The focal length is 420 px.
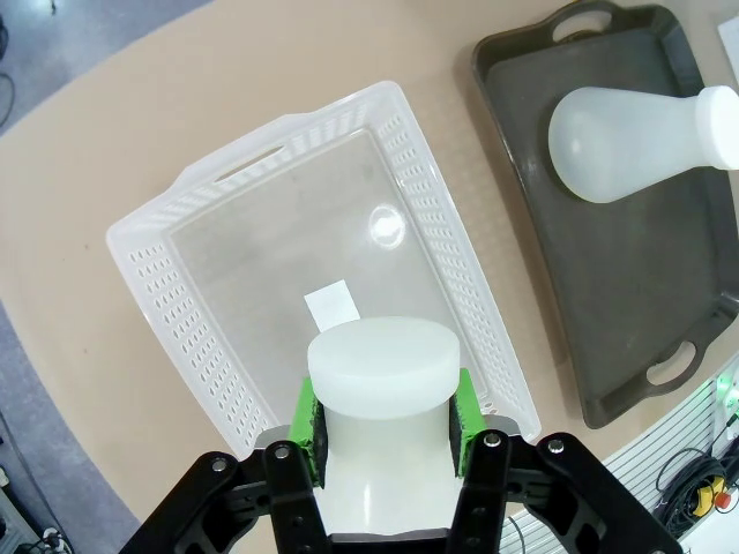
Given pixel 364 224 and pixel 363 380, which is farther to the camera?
pixel 364 224

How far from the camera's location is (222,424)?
0.880ft

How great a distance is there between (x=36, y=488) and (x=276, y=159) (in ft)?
6.36

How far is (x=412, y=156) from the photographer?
0.876 ft

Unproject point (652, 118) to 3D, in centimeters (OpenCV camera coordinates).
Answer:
(18.8, -10.9, 21.8)

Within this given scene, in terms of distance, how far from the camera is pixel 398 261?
1.100 ft

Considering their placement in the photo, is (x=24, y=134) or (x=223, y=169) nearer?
(x=223, y=169)

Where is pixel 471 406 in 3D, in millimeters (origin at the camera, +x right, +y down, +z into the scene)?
(33, 39, 126)

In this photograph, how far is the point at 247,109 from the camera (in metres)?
0.30

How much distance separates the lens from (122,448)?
0.34 metres

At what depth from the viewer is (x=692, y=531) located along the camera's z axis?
0.67 meters

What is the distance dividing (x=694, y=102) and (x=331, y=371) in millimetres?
263

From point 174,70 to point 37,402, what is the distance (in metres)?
1.54

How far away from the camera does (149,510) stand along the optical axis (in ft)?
1.14

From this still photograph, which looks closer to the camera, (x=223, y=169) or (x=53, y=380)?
(x=223, y=169)

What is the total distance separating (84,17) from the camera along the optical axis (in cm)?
91.5

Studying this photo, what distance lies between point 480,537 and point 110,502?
5.959 feet

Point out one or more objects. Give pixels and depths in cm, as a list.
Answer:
- basket [218,311]: 32.5 cm
- held flask [386,381]: 12.2 cm
